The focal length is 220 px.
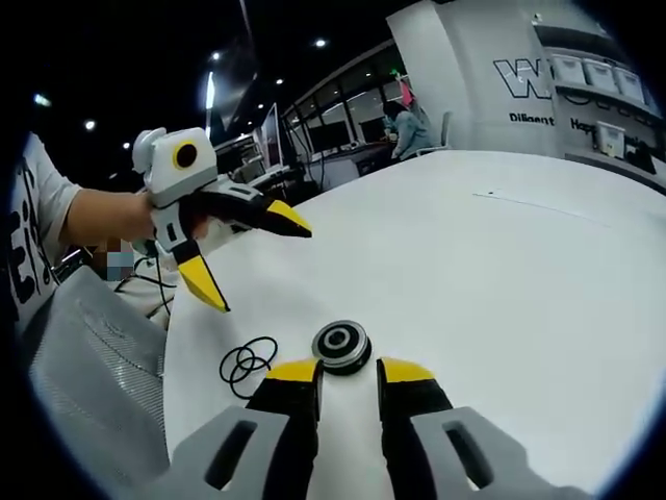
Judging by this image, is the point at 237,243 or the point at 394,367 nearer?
the point at 394,367

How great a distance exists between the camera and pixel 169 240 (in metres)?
0.14

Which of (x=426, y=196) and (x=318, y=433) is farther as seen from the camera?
(x=426, y=196)

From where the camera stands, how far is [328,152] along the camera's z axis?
2.49 meters

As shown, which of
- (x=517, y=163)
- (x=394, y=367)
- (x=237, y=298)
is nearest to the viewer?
(x=394, y=367)

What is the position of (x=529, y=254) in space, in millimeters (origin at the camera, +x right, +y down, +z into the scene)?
(204, -1, 178)

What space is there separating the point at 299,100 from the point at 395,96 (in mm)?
2331

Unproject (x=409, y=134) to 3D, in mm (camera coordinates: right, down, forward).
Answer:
(595, -1087, 1709)

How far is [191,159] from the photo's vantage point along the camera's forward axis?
0.15 meters

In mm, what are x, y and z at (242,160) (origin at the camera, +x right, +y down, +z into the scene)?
(-1796, -1693, 3387)

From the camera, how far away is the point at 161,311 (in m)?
0.56

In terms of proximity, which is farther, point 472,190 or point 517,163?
point 517,163

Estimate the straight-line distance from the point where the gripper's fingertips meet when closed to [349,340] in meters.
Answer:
0.02

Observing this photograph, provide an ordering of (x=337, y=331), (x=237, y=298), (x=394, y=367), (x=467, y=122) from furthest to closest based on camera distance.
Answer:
(x=467, y=122), (x=237, y=298), (x=337, y=331), (x=394, y=367)

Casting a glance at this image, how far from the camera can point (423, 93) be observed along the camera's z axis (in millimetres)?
1770

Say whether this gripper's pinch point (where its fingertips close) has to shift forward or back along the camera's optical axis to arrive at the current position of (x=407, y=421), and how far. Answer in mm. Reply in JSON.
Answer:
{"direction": "back", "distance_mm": 72}

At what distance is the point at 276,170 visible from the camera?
0.68 m

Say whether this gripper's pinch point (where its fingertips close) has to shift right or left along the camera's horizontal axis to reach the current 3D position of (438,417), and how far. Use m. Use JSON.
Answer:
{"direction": "right", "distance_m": 0.026}

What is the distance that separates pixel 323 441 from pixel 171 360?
8.92 inches

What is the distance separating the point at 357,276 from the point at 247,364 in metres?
0.15

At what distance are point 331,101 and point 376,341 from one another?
4689 mm

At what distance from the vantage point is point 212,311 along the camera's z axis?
0.872 ft

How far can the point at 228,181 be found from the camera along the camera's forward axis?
20.7 cm

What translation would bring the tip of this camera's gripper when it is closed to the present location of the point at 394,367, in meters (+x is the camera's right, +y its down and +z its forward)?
(0.020, -0.009, -0.033)

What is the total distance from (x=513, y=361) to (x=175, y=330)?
1.311 feet

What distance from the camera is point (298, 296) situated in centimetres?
24.5

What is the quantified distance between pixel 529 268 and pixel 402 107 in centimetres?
217.0
